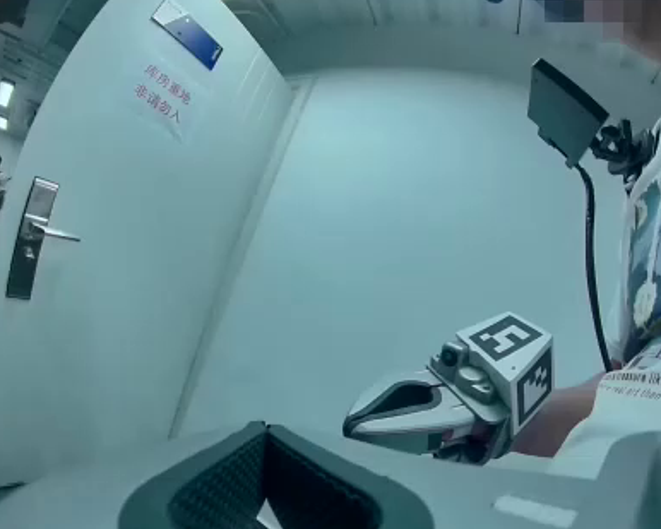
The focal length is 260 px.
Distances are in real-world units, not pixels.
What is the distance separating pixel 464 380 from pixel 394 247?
80.3cm

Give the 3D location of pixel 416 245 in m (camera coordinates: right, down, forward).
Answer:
(0.323, -0.073, 0.987)

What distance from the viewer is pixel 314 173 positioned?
3.684ft

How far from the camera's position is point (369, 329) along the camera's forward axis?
0.945 meters

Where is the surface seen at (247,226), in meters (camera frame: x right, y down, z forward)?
(-0.366, -0.177, 1.122)

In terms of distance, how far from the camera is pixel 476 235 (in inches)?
38.00

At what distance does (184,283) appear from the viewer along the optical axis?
889mm

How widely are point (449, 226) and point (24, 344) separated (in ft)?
4.711

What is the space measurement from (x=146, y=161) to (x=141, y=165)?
22 mm

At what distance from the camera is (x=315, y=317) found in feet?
3.222

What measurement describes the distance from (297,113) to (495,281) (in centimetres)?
113.4

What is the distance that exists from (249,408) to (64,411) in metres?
0.714

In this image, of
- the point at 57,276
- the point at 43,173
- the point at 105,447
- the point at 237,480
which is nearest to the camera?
the point at 237,480

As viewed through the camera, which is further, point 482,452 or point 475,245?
point 475,245

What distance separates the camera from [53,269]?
0.440 m

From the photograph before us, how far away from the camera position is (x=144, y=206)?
2.217 ft

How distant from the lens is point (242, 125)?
98.7cm

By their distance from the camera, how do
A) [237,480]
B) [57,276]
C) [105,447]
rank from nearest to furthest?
[237,480], [57,276], [105,447]

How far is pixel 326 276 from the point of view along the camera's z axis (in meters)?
1.013

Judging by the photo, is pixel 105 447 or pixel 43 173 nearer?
pixel 43 173

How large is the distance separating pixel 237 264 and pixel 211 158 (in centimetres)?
45.8

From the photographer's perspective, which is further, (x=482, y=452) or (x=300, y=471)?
(x=482, y=452)

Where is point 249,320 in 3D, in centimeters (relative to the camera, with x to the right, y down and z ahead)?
(-33.5, 23.5, 102.1)
